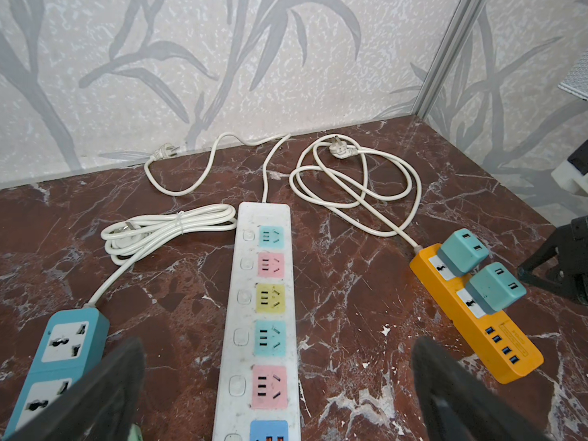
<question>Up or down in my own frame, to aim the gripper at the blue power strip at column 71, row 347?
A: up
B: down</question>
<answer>B</answer>
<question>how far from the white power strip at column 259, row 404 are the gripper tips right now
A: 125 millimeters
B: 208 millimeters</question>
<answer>B</answer>
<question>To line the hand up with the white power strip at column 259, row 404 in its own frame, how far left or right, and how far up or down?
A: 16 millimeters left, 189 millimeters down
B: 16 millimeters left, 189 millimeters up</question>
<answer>A</answer>
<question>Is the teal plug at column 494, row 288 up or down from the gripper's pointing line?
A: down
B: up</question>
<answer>A</answer>
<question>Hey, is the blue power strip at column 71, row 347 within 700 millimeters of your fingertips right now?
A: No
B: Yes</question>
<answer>B</answer>
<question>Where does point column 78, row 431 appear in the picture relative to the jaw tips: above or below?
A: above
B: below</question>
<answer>B</answer>
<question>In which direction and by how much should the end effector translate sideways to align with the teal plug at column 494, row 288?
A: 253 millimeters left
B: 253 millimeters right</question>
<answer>B</answer>
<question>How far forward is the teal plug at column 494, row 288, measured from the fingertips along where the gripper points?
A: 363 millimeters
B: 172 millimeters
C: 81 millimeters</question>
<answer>B</answer>
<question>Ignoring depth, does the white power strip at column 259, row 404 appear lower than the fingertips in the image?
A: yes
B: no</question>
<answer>A</answer>
